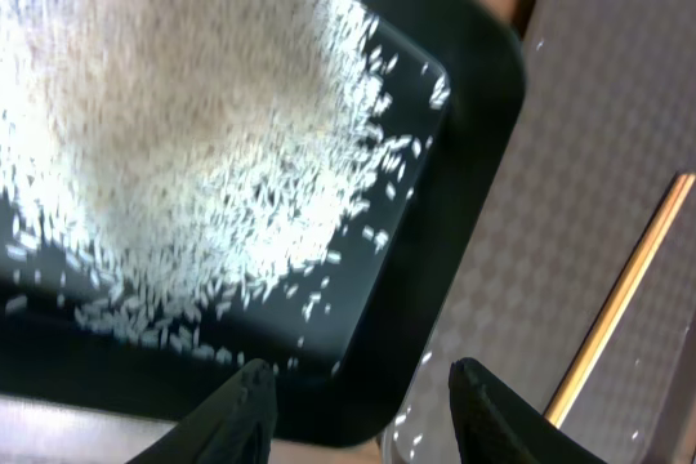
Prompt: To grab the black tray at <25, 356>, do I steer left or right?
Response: With the gripper as reference, the black tray at <25, 356> sits to the left.

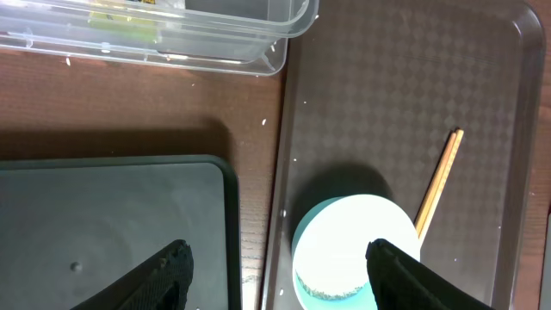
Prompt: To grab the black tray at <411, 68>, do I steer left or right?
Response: With the gripper as reference, the black tray at <411, 68> sits to the right.

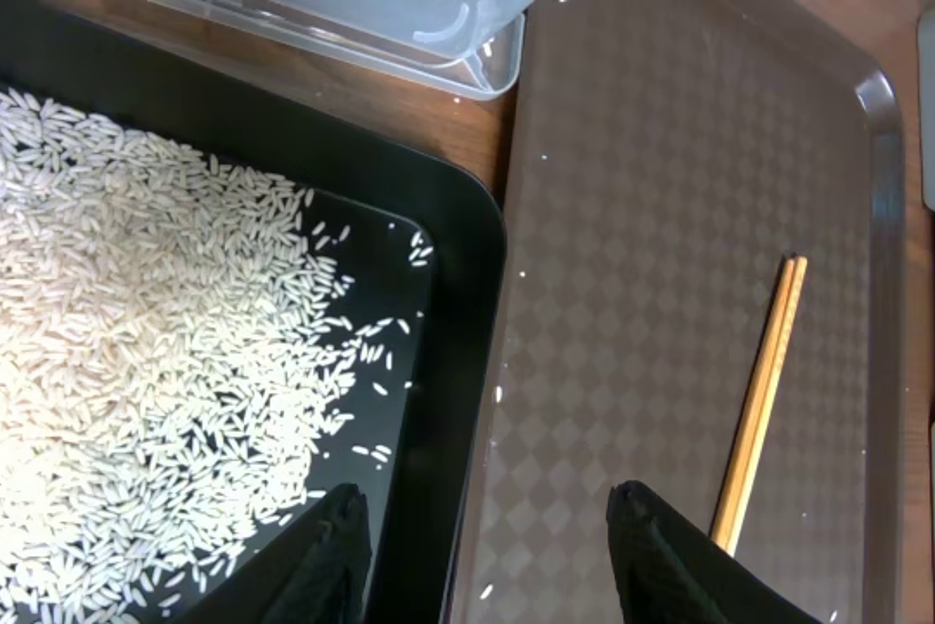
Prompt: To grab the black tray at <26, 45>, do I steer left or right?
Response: With the gripper as reference, the black tray at <26, 45> sits to the left.

